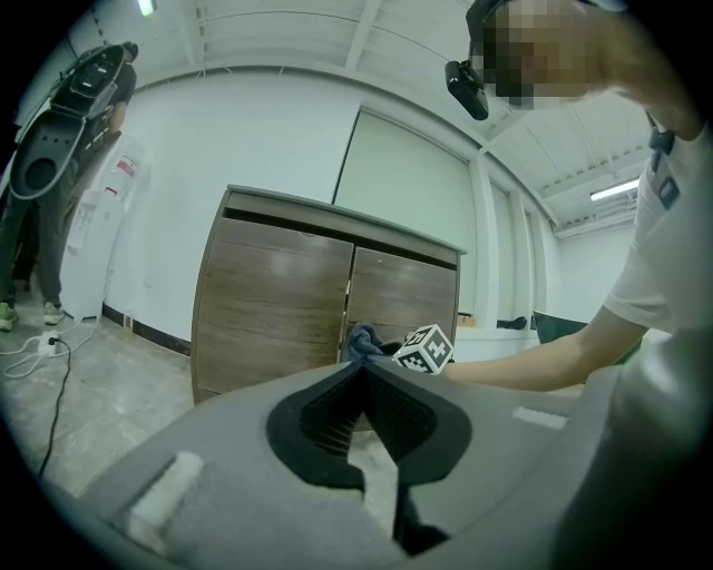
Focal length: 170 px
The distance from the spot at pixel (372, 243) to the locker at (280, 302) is 29 centimeters.
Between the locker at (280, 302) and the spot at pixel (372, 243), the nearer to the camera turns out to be the locker at (280, 302).
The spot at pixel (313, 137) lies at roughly 101 centimeters from the camera.
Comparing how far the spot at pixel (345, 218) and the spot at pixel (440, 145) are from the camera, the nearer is the spot at pixel (345, 218).
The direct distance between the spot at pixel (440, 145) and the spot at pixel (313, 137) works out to 153 centimeters.
